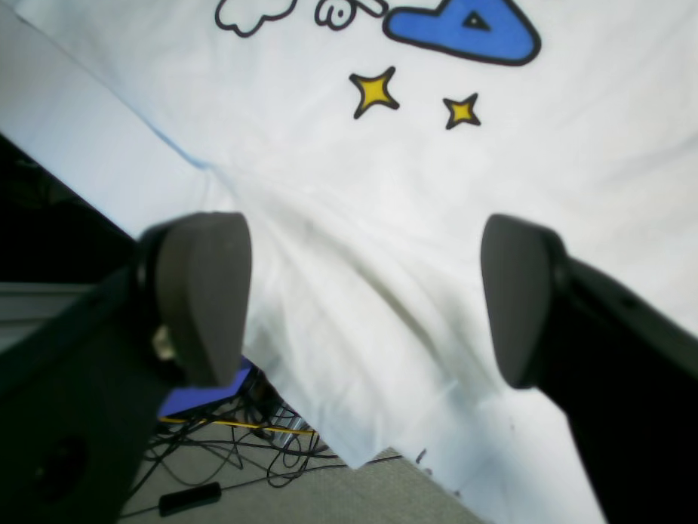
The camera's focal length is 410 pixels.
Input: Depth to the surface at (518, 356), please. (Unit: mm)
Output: 90
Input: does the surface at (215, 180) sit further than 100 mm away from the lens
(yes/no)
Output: yes
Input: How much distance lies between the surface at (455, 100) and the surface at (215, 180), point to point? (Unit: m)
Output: 0.145
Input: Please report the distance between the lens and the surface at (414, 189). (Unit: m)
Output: 0.215
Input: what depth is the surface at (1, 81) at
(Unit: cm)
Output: 31.7
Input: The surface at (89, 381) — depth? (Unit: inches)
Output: 2.6
